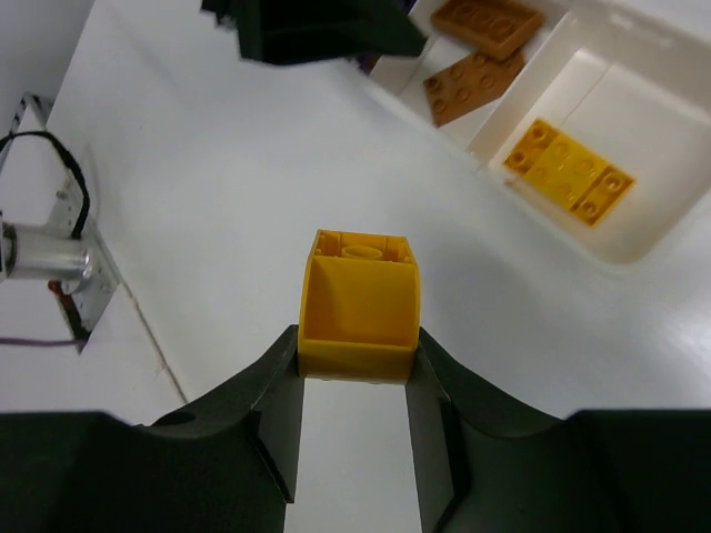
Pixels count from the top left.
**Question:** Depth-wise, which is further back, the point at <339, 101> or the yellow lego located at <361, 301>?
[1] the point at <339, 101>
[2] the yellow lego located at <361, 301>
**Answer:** 1

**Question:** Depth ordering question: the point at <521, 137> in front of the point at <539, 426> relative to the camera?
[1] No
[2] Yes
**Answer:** 1

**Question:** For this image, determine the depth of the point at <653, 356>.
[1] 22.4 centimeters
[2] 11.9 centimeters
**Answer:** 1

